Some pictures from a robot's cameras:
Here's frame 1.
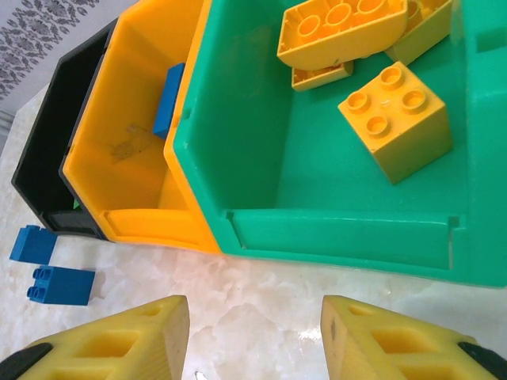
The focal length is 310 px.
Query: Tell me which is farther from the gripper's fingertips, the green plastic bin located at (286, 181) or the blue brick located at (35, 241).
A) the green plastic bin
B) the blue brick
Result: B
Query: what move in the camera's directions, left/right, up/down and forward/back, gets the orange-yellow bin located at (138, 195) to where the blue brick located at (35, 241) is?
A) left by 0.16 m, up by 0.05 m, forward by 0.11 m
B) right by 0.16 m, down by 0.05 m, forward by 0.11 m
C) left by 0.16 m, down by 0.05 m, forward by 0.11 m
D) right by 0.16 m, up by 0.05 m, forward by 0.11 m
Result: C
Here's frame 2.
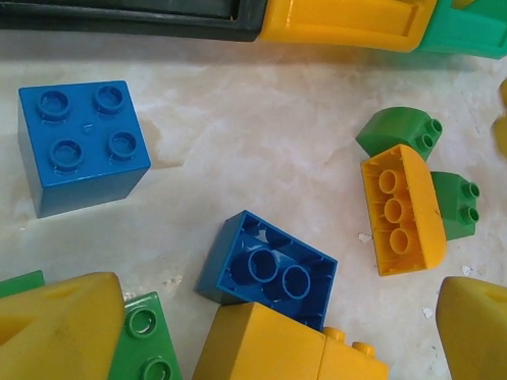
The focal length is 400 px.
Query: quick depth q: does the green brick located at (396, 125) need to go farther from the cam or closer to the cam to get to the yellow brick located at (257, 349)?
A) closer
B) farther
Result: A
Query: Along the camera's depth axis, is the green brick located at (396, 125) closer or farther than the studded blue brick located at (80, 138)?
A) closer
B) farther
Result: B
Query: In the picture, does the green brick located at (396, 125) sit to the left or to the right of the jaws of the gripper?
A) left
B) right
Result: B
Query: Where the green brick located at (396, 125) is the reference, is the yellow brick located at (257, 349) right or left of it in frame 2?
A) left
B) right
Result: A
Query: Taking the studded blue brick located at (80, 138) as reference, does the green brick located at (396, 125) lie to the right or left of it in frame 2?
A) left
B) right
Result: B
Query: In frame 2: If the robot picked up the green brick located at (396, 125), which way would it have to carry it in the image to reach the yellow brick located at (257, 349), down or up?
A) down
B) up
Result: A
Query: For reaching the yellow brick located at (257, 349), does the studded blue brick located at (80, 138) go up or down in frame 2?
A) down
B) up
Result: A
